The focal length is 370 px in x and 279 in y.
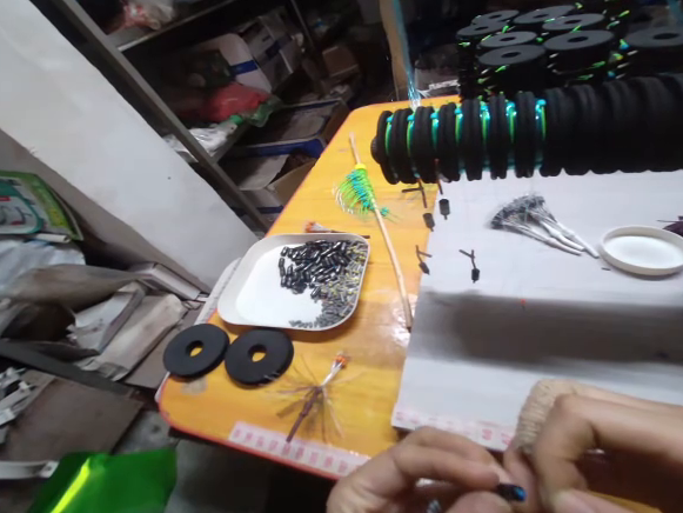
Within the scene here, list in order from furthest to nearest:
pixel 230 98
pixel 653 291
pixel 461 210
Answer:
pixel 230 98 → pixel 461 210 → pixel 653 291

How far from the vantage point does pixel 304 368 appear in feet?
1.043

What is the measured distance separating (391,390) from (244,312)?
161 mm

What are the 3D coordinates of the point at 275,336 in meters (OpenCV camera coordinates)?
(-0.056, 0.088, 0.333)

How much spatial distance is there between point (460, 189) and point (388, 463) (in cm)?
31.4

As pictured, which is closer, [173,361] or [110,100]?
[173,361]

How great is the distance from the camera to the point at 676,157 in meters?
0.189

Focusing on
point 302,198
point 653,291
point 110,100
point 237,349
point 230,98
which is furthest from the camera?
point 230,98

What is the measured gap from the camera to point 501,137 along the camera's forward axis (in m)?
0.214

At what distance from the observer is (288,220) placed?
456 mm

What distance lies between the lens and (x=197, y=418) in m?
0.314

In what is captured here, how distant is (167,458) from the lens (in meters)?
0.911

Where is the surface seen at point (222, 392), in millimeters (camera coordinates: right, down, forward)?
(-95, 141, 324)

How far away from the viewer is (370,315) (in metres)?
0.331

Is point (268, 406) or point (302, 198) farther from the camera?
point (302, 198)

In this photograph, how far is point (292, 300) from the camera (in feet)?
1.198

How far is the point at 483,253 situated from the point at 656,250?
0.400 feet

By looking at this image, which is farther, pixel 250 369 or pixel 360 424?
pixel 250 369

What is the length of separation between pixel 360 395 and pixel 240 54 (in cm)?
132.0

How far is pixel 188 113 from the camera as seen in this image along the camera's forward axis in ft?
3.461

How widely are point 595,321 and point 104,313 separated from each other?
928 mm

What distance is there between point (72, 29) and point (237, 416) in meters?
0.906

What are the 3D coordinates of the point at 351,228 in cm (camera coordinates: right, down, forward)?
(1.1, -4.3, 41.9)
